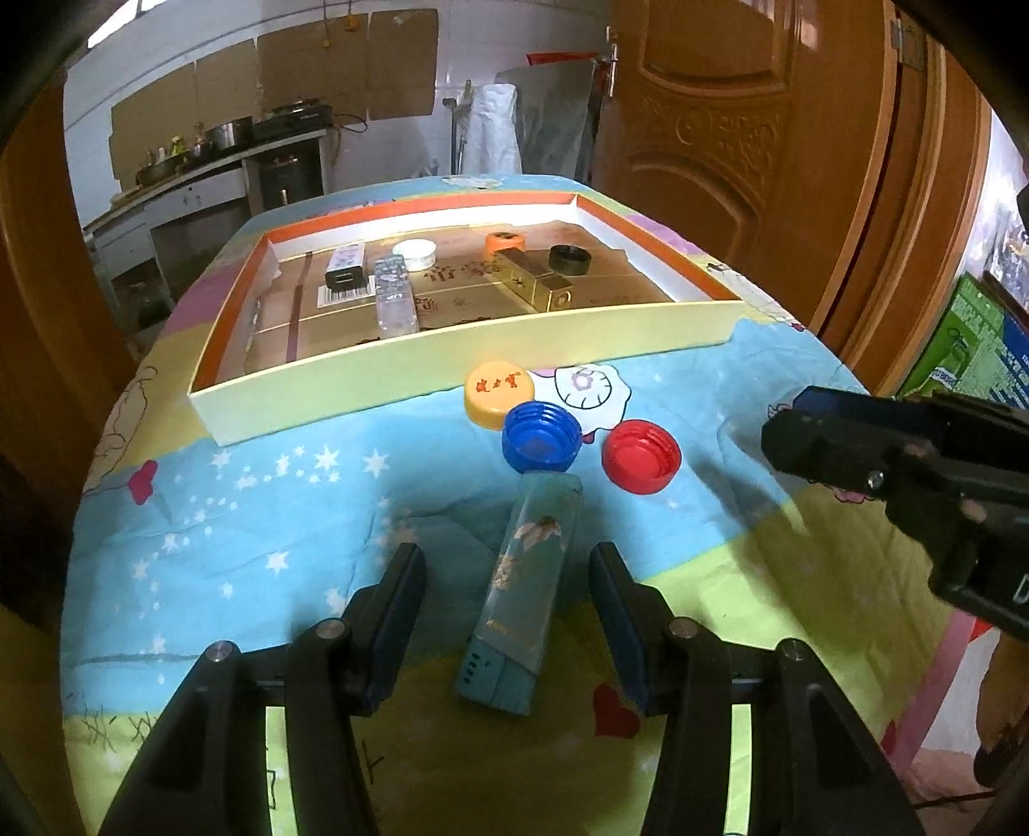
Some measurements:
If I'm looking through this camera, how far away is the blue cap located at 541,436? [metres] 0.155 metres.
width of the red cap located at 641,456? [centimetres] Maybe 3.0 centimetres.
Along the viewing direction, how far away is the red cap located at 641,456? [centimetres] 15.0 centimetres or so.
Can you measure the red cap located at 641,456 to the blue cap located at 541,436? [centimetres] About 4.1 centimetres apart.
